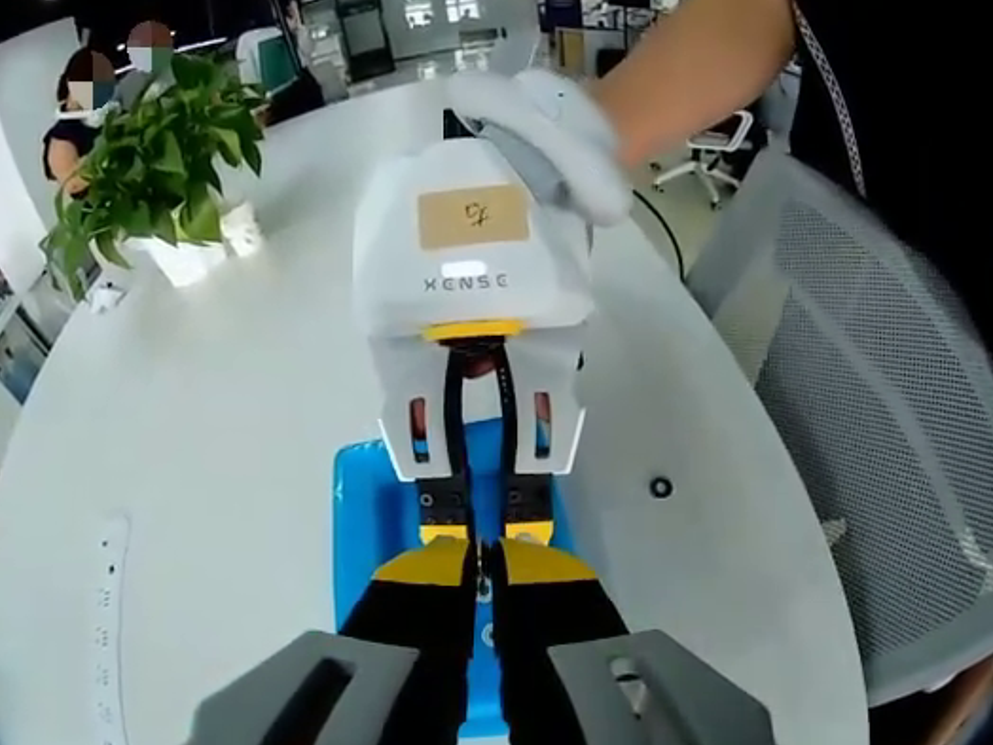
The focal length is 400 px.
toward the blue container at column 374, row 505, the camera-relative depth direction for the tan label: farther
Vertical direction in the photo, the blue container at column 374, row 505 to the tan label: up.
